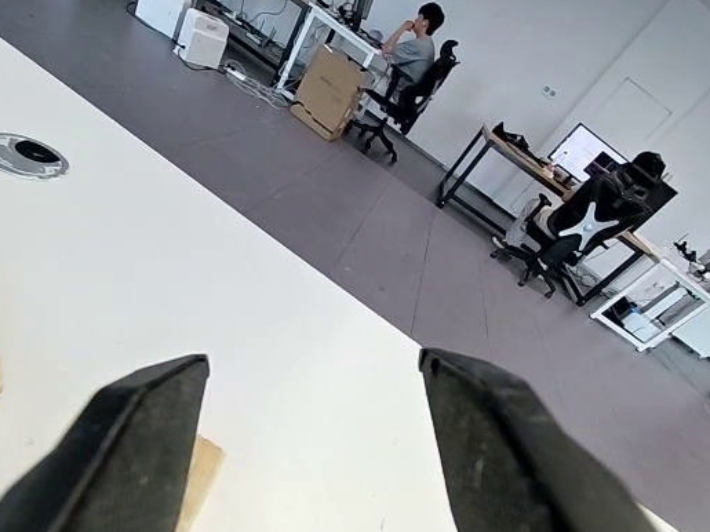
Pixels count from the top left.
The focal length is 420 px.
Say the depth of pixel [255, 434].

Its depth is about 220 mm.

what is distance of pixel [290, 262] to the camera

Its depth is about 385 mm.

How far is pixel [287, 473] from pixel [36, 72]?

About 438 mm, straight-line.

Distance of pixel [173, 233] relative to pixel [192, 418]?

It's about 267 mm.

